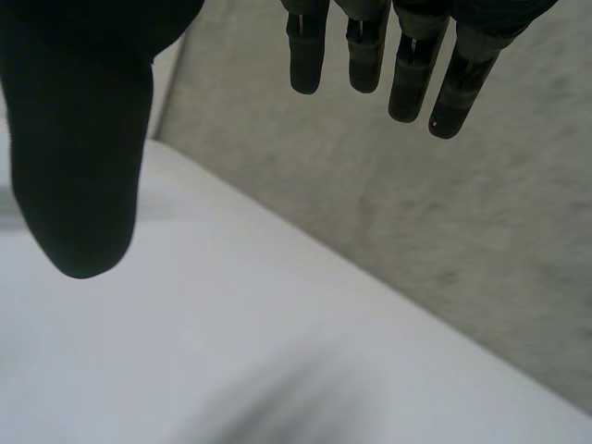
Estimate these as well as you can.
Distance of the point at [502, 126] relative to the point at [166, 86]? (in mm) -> 752mm
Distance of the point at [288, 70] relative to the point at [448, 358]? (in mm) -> 597mm
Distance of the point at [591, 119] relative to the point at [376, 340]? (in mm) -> 428mm
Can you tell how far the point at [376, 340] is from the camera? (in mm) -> 470mm
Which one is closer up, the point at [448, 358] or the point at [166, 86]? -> The point at [448, 358]
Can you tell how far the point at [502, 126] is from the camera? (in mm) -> 556mm
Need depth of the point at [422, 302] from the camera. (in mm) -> 636mm
